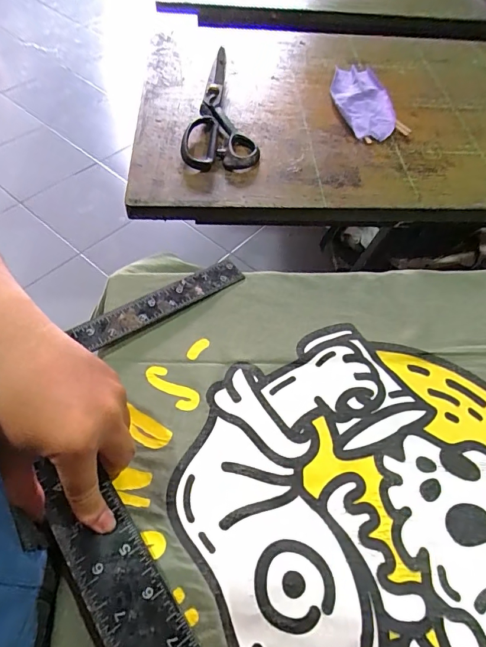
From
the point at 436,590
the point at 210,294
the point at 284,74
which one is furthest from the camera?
the point at 284,74

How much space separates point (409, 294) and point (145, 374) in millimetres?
230

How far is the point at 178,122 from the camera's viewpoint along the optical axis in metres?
0.488

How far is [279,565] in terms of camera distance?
23.3 cm

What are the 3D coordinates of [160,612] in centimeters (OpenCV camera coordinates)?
(-4.3, 15.1, 21.3)

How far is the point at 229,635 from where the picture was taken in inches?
8.44

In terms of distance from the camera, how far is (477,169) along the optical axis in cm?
47.0

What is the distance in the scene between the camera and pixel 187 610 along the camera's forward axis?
0.219 meters

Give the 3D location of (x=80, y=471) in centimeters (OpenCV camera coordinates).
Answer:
(-7.9, 7.2, 19.8)

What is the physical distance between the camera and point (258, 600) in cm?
22.3

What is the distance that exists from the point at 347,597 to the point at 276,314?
0.193 m

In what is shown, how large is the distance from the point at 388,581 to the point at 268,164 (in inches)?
15.46

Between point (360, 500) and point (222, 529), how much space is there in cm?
8.8

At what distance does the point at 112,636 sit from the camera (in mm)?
205

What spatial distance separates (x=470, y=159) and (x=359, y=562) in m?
0.463

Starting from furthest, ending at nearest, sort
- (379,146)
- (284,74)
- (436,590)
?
(284,74), (379,146), (436,590)

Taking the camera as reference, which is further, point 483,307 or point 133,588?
point 483,307

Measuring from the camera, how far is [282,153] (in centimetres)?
46.4

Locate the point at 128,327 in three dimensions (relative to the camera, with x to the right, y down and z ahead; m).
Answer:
(-0.086, 0.003, 0.308)

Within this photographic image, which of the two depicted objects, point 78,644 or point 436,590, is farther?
point 436,590

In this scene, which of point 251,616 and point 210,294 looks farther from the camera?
point 210,294

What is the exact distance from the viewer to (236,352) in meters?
0.309

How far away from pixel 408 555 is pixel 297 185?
34.7 centimetres
